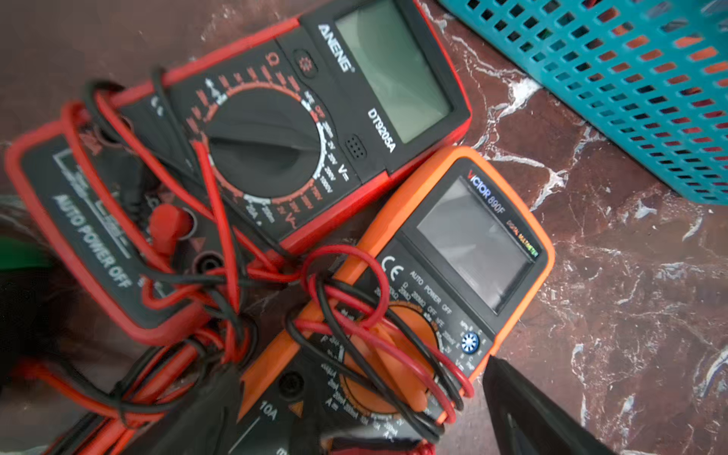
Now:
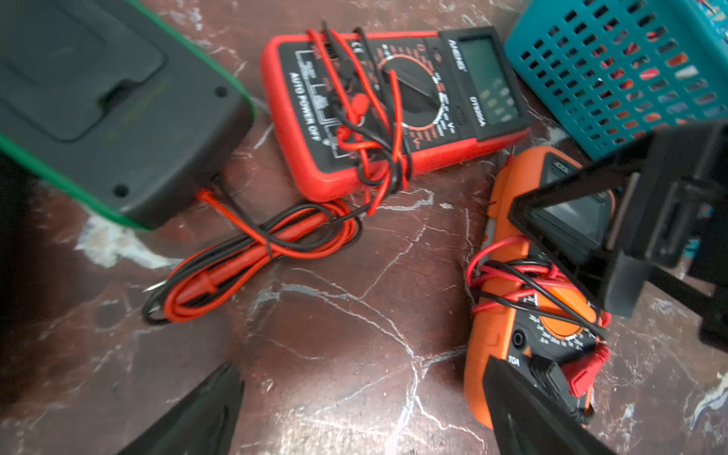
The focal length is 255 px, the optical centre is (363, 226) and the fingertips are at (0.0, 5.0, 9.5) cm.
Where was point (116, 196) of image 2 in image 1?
out of view
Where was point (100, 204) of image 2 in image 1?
out of view
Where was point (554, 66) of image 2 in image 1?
[515, 13]
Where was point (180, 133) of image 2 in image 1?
out of view
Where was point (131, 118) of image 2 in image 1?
out of view
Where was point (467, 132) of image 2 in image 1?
[370, 169]
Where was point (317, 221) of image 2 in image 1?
[188, 355]
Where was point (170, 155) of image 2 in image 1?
out of view
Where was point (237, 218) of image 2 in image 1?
[79, 392]
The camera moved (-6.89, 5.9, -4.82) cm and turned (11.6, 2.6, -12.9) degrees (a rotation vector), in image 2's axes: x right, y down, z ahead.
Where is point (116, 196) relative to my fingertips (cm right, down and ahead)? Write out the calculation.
Match in image 1: out of view, so can't triangulate
Estimated depth ≈ 9.9 cm
Right of the camera = (x - centre x) * depth / focal length = (116 - 363) * 9.9 / 255 = -9.6 cm
Down from the camera = (y - centre y) * depth / focal length = (196 - 226) * 9.9 / 255 = -1.2 cm
Offset = (right, down, depth) - fingertips = (-9.6, -1.2, 9.9) - (0.0, 5.0, 9.5) = (-9.6, -6.2, 0.4) cm
Between the fingers? no
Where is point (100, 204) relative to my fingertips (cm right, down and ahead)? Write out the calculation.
Match in image 1: out of view, so can't triangulate
Estimated depth ≈ 9.8 cm
Right of the camera = (x - centre x) * depth / focal length = (100 - 363) * 9.8 / 255 = -10.1 cm
Down from the camera = (y - centre y) * depth / focal length = (204 - 226) * 9.8 / 255 = -0.8 cm
Offset = (right, down, depth) - fingertips = (-10.1, -0.8, 9.8) - (0.0, 5.0, 9.5) = (-10.1, -5.8, 0.3) cm
Between the fingers? no
